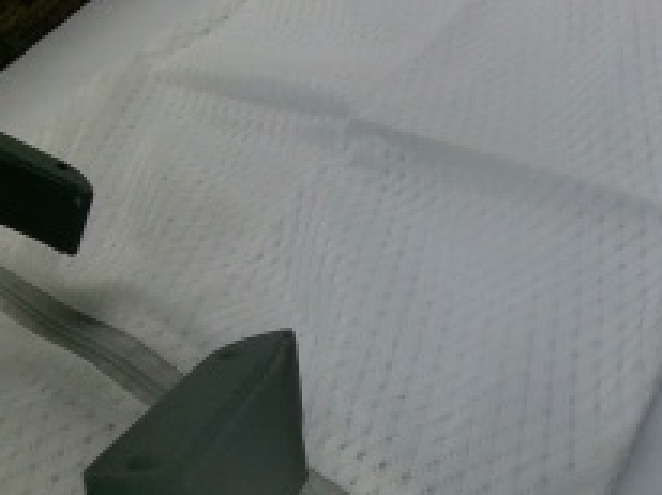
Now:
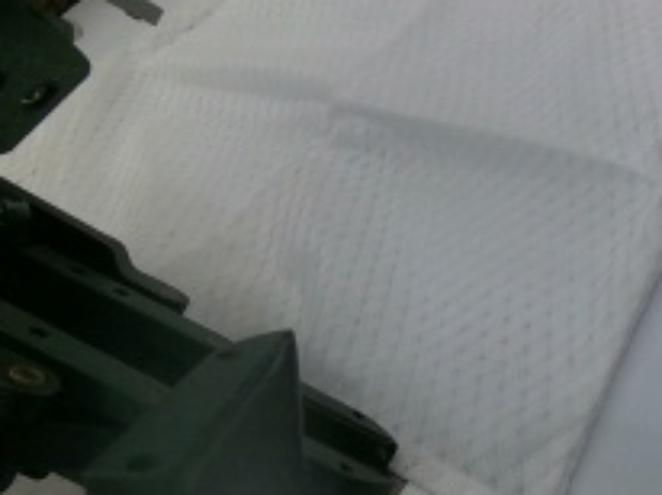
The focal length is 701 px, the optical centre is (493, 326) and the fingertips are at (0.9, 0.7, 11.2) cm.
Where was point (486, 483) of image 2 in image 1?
out of view
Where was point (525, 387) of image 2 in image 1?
[548, 432]
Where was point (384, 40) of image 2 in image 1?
[406, 55]
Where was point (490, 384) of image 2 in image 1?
[510, 429]
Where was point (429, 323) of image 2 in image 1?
[445, 357]
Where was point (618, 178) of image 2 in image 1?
[650, 215]
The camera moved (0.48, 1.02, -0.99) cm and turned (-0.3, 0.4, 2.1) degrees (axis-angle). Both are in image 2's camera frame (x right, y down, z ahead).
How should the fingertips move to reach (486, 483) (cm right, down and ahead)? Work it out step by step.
Same point in image 1: out of view, so can't triangulate
Estimated depth ≈ 17.4 cm
Right of the camera = (x - centre x) × depth / focal length = (486 - 493) × 17.4 / 701 = -0.2 cm
Down from the camera = (y - centre y) × depth / focal length = (483 - 326) × 17.4 / 701 = 3.9 cm
Offset = (right, down, depth) - fingertips = (-0.2, 3.9, 17.4) - (0.9, 0.7, 11.2) = (-1.1, 3.2, 6.2) cm
Is that point where the fingertips would close? no
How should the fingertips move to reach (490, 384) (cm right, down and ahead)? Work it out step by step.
Same point in image 1: (510, 429)
Lens distortion: small
Corrected for the turn = (510, 429) rotated by (0.3, -0.4, -2.1) degrees = (509, 425)
Parallax in y = 425 - 384 = 41 px
Pixels from centre = 425 - 326 = 99 px
Depth = (focal length × move down - pixels from centre × move ahead) / parallax = (701 × 1.02 - 99 × (-0.99)) / 41 = (715.02 - (-98.01)) / 41 = 813.03 / 41 = 19.8 cm
Right of the camera = (x - centre x) × depth / focal length = (490 - 493) × 19.8 / 701 = -0.1 cm
Down from the camera = (y - centre y) × depth / focal length = (384 - 326) × 19.8 / 701 = 1.6 cm
Offset = (right, down, depth) - fingertips = (-0.1, 1.6, 19.8) - (0.9, 0.7, 11.2) = (-1.0, 0.9, 8.6) cm
Is that point where the fingertips would close? no
